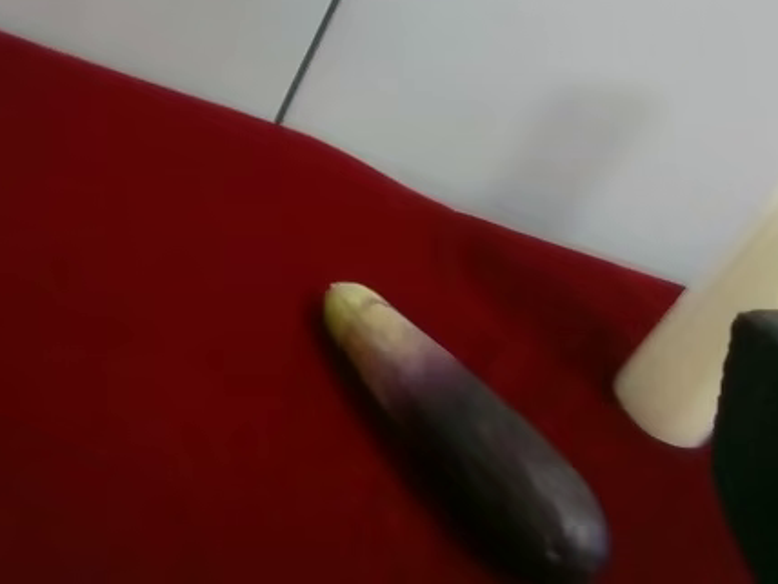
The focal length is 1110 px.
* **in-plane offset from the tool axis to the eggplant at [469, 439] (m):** 0.094 to the right, 0.207 down
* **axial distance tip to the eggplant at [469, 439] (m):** 0.257
